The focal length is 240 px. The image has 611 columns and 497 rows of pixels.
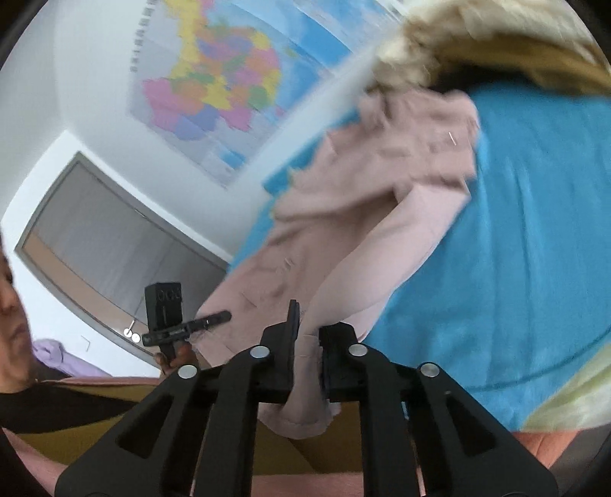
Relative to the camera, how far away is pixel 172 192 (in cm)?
114.5

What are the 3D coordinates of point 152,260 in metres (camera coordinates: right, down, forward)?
(-0.992, 0.082, 1.335)

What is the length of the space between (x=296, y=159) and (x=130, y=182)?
124.9cm

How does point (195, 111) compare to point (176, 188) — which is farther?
point (176, 188)

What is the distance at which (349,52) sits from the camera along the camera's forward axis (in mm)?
379

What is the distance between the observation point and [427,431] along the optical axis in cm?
4.4

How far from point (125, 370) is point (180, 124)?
5.018 ft

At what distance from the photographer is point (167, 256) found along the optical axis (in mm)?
1398

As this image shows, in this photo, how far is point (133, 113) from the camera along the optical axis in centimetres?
67.4

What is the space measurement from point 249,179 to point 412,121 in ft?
2.337

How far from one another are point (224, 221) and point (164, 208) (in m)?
0.541

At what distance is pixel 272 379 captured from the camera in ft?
0.224

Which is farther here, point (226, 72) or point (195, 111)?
point (195, 111)

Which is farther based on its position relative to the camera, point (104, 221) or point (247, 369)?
point (104, 221)

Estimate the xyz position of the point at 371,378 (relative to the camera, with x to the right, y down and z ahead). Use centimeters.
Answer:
(2.1, 4.0, 6.3)

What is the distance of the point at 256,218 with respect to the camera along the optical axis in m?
1.102

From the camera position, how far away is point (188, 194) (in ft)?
3.646
